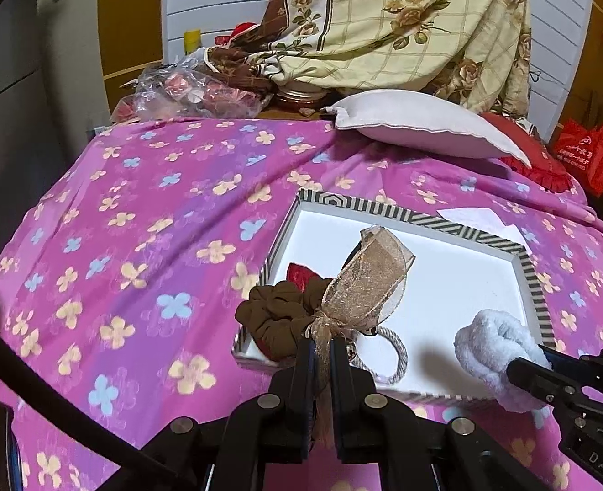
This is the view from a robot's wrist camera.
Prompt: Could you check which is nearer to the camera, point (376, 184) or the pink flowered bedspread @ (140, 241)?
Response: the pink flowered bedspread @ (140, 241)

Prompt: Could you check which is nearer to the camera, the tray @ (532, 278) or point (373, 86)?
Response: the tray @ (532, 278)

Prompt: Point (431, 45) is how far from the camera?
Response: 63 cm

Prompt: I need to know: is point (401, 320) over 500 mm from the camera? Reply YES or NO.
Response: NO

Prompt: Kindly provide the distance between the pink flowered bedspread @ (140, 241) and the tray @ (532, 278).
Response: 52 cm

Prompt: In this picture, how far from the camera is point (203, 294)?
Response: 29 cm

